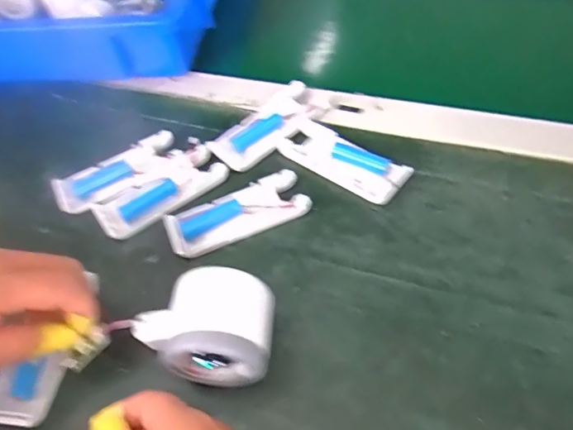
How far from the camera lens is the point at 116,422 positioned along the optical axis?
0.266 metres

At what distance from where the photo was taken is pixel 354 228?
14.51 inches

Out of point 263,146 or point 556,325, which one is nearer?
point 556,325

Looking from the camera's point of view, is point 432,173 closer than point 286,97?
Yes

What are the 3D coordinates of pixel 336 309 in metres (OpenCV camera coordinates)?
(0.033, 0.064, 0.329)

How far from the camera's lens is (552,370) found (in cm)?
28.8

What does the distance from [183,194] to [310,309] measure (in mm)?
143

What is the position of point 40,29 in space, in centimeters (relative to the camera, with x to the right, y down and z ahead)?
(-22.0, -16.6, 43.6)

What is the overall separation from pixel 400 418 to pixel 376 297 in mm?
79

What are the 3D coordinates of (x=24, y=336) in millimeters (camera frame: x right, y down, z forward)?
(-155, 72, 288)

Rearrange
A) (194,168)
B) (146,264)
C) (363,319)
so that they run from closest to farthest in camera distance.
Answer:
(363,319), (146,264), (194,168)

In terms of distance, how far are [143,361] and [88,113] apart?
0.895ft

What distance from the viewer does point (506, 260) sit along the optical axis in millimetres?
337

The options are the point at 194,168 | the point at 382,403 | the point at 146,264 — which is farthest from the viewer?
the point at 194,168

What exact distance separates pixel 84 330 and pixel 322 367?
15.0cm

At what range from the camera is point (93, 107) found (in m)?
0.483

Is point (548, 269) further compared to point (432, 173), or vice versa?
point (432, 173)

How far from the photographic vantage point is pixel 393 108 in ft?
1.422

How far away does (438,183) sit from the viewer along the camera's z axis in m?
0.382

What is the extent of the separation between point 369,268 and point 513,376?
4.38 inches

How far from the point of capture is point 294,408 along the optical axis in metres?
0.294

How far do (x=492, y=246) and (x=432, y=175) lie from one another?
2.91 inches

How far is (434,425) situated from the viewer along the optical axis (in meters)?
0.279
